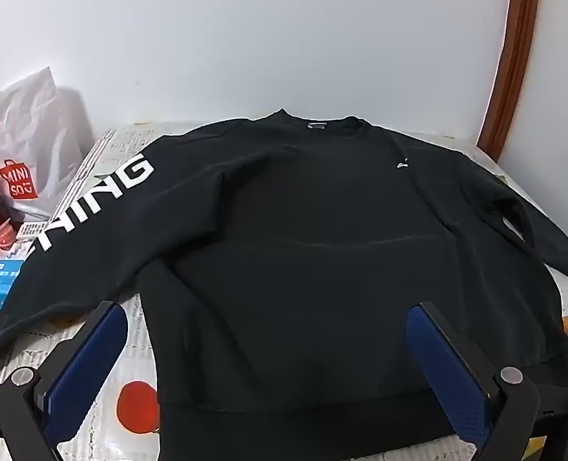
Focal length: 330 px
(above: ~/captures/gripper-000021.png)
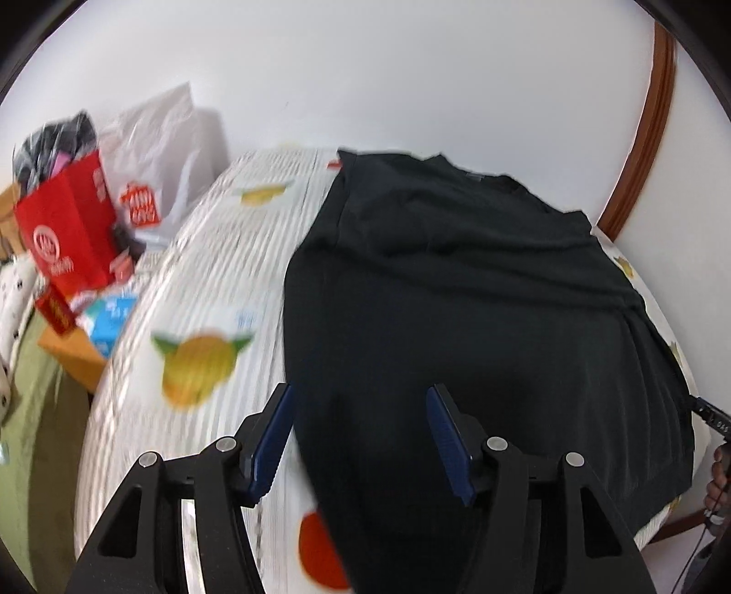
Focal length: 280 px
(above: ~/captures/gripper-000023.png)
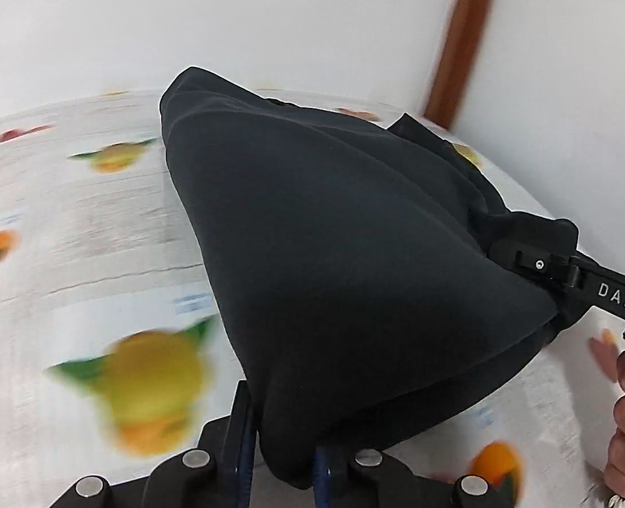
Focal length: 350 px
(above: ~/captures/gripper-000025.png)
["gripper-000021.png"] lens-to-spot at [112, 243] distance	37.1 cm
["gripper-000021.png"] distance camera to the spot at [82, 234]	37.5 cm
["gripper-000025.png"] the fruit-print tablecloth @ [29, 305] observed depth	14.0 cm
